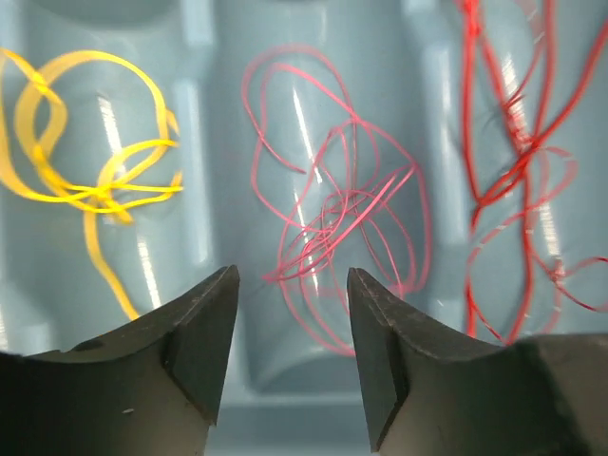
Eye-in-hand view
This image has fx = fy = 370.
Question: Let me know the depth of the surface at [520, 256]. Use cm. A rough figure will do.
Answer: 23 cm

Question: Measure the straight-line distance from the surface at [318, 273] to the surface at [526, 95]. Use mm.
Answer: 173 mm

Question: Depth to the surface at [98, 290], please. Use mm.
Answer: 262 mm

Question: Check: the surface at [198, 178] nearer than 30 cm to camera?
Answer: yes

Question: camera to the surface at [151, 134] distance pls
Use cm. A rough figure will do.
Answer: 26 cm

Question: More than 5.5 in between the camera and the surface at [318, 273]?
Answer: yes

